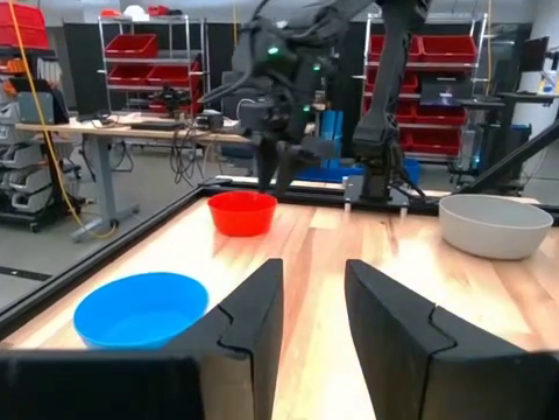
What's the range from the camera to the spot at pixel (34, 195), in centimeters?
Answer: 318.3 cm
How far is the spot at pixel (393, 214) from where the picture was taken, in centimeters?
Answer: 76.8 cm
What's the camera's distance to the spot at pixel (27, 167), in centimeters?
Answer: 313.9 cm
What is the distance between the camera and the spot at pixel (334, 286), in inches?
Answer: 19.4 in
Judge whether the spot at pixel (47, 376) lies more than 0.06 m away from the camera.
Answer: no
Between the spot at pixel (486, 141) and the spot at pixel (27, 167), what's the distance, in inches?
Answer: 165.9 in
